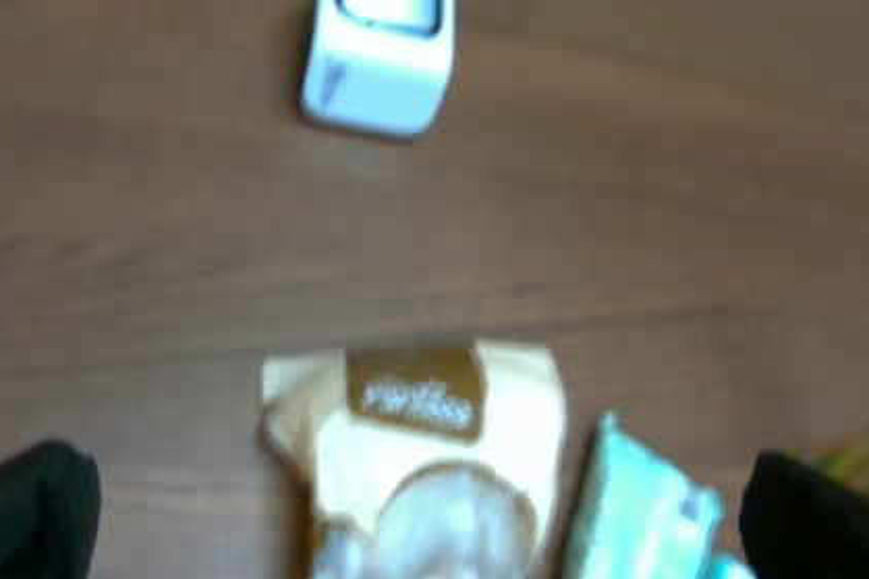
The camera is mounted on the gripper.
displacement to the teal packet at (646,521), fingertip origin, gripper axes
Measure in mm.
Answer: Right by 119 mm, then down by 208 mm, then forward by 175 mm
